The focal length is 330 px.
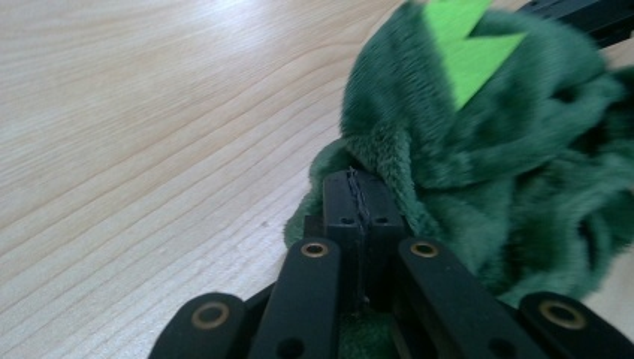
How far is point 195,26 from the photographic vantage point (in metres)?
0.195

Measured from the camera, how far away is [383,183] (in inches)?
3.80

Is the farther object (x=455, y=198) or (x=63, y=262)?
(x=63, y=262)

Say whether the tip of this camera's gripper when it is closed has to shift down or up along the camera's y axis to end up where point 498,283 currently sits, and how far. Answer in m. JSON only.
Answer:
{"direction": "down", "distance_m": 0.025}

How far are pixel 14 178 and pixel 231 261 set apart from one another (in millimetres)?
101

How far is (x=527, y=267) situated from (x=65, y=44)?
0.776 feet

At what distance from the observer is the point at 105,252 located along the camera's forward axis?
133mm

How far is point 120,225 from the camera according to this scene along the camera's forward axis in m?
0.139

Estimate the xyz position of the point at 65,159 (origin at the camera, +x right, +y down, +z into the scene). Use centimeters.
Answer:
(-11.5, -0.9, 14.7)

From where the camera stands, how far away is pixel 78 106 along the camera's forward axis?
15.9cm

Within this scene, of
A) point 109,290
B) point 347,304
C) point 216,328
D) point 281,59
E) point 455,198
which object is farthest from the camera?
point 281,59

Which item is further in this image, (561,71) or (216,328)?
(561,71)

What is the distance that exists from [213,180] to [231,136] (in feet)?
0.084

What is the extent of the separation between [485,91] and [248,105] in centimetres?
11.6

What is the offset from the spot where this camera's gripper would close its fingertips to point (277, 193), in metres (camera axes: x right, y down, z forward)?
(-0.029, -0.001, 0.043)

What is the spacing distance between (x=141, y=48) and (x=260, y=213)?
11.9 cm

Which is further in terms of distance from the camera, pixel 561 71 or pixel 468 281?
pixel 561 71

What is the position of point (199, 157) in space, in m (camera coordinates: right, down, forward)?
(-0.057, -0.011, 0.158)

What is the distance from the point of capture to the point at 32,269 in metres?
0.126

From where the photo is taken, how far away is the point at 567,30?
0.110 metres

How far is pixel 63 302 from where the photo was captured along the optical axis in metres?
0.123

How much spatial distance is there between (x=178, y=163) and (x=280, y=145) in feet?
0.164

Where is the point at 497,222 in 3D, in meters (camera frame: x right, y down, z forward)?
(0.064, 0.015, 0.115)

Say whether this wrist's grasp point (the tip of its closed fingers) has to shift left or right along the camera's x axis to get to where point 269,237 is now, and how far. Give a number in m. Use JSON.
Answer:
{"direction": "left", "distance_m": 0.031}

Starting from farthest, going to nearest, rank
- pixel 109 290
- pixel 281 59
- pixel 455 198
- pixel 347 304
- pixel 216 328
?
pixel 281 59 → pixel 109 290 → pixel 455 198 → pixel 347 304 → pixel 216 328

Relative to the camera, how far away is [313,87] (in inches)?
7.46

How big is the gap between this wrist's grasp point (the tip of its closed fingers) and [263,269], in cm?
5.3
